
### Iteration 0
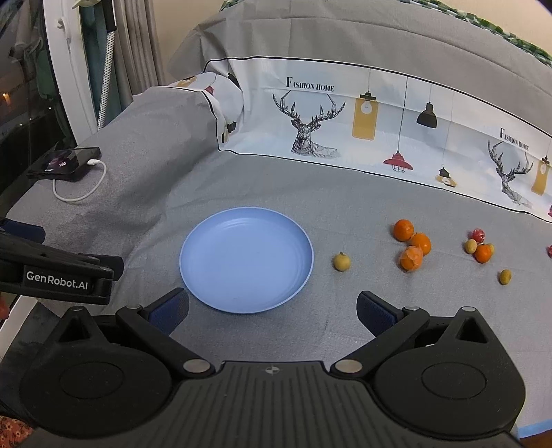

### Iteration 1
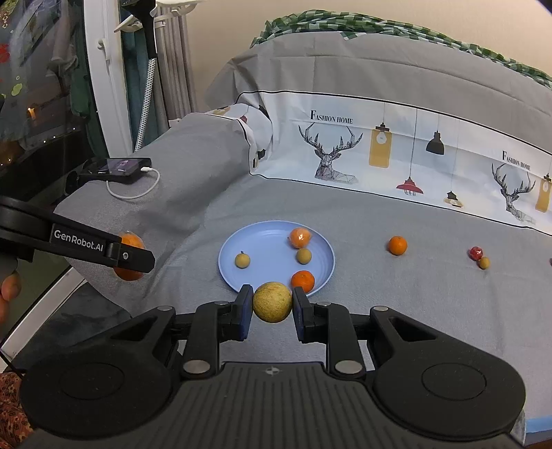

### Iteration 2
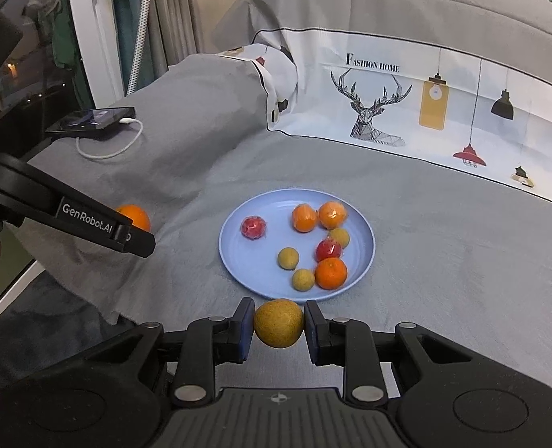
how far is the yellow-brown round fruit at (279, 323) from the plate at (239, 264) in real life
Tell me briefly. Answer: Approximately 25.4cm.
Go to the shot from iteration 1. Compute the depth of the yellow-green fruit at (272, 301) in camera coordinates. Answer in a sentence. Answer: The depth is 12.4cm.
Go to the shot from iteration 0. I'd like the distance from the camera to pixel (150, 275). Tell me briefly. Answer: About 36.8cm.
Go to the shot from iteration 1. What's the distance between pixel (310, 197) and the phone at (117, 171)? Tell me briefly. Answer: About 44.2cm.
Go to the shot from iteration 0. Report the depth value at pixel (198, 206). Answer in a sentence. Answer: I'd say 48.0cm.
